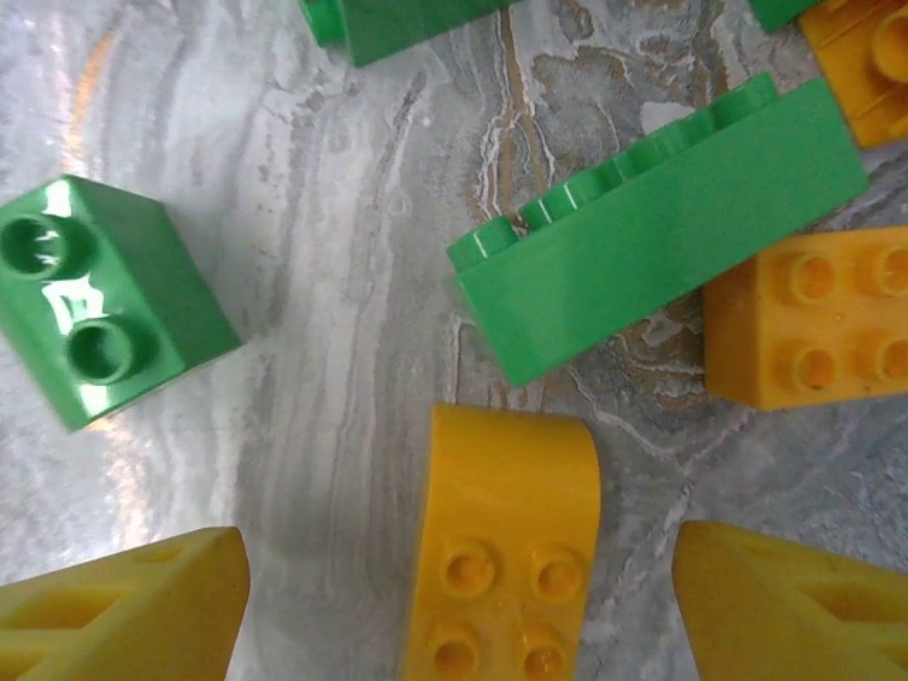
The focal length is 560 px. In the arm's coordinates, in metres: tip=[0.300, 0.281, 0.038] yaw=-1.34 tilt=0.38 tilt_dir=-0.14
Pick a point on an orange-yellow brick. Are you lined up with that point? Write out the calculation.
Orange-yellow brick: at (512, 493)
Going straight down, the gripper lands at: (460, 547)
Offset right in the picture: about 0.009 m
Offset up in the picture: about 0.008 m
Picture right, in the arm's axes = (cos(yaw), sin(yaw)) = (cos(-1.34), sin(-1.34)) = (0.229, -0.973)
Picture up, in the arm's axes = (-sin(yaw), cos(yaw)) = (0.973, 0.229)
Move = offset right * picture right + offset up * picture up = 0.009 * (0.229, -0.973) + 0.008 * (0.973, 0.229) = (0.010, -0.007) m
Target = tip + move = (0.300, 0.281) + (0.010, -0.007) = (0.310, 0.274) m
Length of the move = sqrt(0.010^2 + (-0.007)^2) = 0.012 m
Lined up (within 0.02 m)? 0.012 < 0.02, so yes
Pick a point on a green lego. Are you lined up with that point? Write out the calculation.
Green lego: at (108, 308)
Going straight down, the gripper lands at: (460, 547)
Offset right in the picture: about -0.051 m
Offset up in the picture: about 0.042 m
Picture right, in the arm's axes = (cos(yaw), sin(yaw)) = (cos(-1.34), sin(-1.34)) = (0.229, -0.973)
Picture up, in the arm's axes = (-sin(yaw), cos(yaw)) = (0.973, 0.229)
Move = offset right * picture right + offset up * picture up = -0.051 * (0.229, -0.973) + 0.042 * (0.973, 0.229) = (0.029, 0.059) m
Target = tip + move = (0.300, 0.281) + (0.029, 0.059) = (0.329, 0.340) m
Length of the move = sqrt(0.029^2 + 0.059^2) = 0.066 m
Lined up (within 0.02 m)? 0.066 >= 0.02, so no
